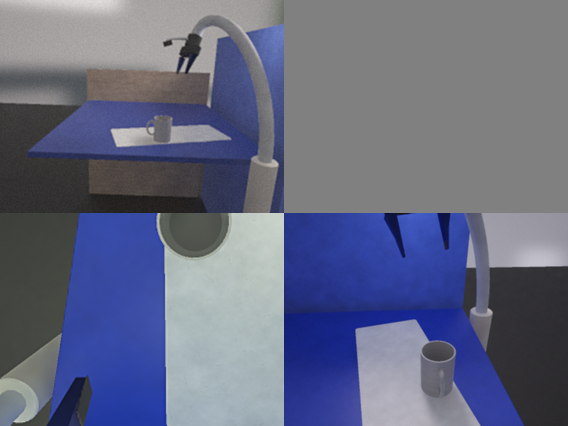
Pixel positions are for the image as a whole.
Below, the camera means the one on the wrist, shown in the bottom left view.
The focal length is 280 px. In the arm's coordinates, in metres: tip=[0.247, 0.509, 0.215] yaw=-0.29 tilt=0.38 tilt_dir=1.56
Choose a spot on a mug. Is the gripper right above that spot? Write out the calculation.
Mug: pixel (194, 218)
Spot straight below the gripper: (197, 276)
Offset right in the image ≈ -0.005 m
Offset up in the image ≈ 0.084 m
Image right, in the arm's axes = (cos(yaw), sin(yaw)) = (cos(-0.29), sin(-0.29)) = (0.958, -0.286)
Image up, in the arm's axes = (-sin(yaw), cos(yaw)) = (0.286, 0.958)
Move = offset right × image right + offset up × image up = -0.005 × (0.958, -0.286) + 0.084 × (0.286, 0.958) = (0.019, 0.082) m
New position = tip + move = (0.247, 0.509) + (0.019, 0.082) = (0.266, 0.591) m
Length of the move = √(0.019² + 0.082²) = 0.084 m
Lined up (within 0.02 m)? 0.084 ≥ 0.02, so no
